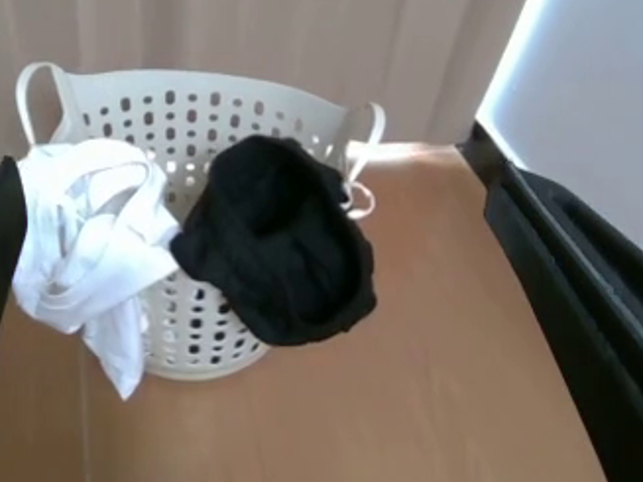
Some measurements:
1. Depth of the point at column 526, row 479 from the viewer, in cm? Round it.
It's roughly 97 cm from the lens.
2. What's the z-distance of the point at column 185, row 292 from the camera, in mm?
That's 739 mm.
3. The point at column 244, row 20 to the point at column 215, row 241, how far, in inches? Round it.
It comes to 20 in.
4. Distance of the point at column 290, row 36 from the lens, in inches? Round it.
43 in, roughly.
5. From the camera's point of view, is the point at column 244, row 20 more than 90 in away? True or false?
false
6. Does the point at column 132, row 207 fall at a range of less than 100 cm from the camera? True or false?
true
